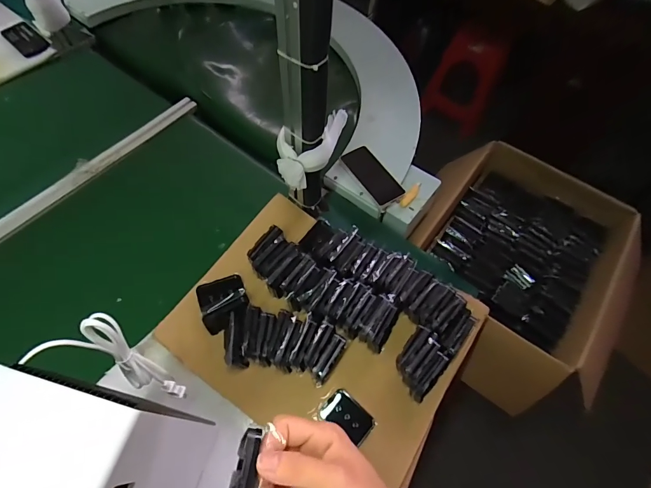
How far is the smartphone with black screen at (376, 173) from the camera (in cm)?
83.5
